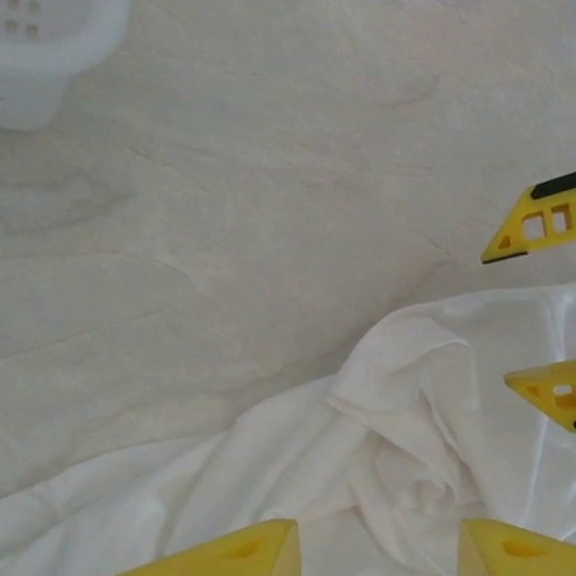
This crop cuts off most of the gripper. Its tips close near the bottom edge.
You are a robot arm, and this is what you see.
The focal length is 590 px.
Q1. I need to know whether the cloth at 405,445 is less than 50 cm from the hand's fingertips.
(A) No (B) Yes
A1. B

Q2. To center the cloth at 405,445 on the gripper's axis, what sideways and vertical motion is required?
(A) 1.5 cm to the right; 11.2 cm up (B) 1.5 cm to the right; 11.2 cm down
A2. B

